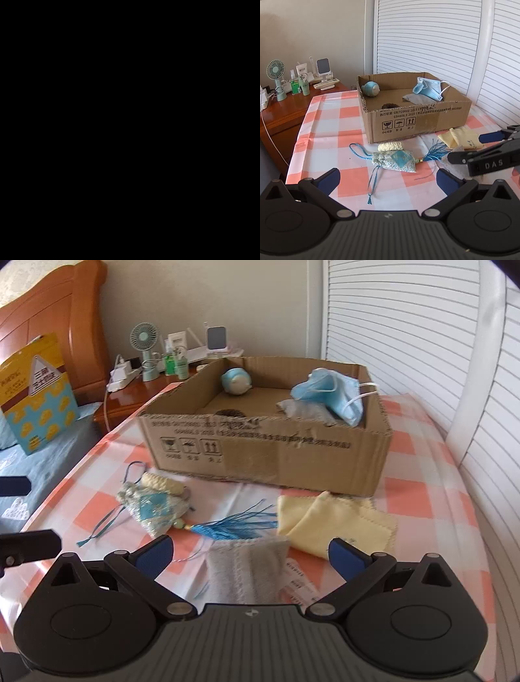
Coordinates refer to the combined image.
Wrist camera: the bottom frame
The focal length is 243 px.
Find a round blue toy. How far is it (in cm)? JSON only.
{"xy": [236, 381], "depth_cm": 36.6}
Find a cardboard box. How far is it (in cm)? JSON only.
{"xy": [260, 455], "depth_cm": 22.4}
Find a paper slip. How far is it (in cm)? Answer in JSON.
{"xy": [299, 585], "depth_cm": 17.3}
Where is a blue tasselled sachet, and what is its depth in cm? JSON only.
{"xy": [156, 508], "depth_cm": 21.6}
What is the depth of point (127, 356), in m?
0.833
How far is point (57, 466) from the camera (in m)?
0.472
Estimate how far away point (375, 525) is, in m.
0.201
